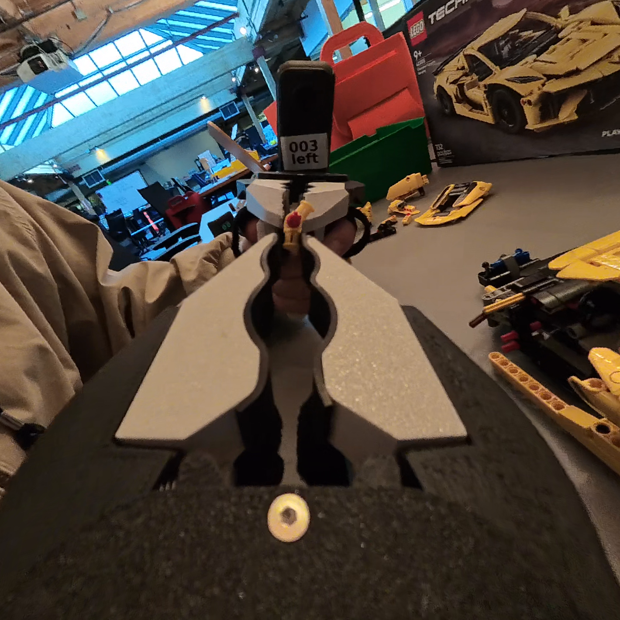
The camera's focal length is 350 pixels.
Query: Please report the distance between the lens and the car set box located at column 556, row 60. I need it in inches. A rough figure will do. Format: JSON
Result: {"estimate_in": 16}
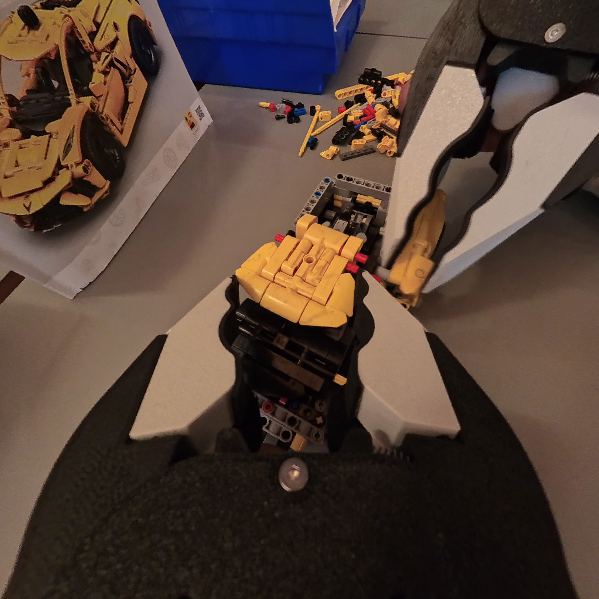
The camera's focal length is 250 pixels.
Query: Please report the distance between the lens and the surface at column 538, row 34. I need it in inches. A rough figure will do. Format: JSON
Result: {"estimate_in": 4}
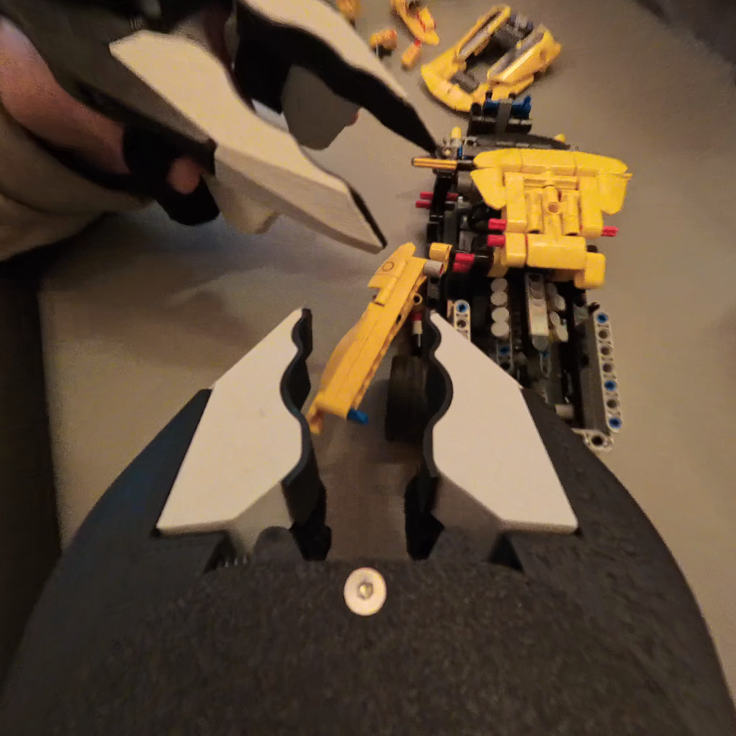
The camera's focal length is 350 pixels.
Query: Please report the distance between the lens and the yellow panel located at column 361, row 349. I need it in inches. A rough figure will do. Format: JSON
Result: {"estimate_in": 6}
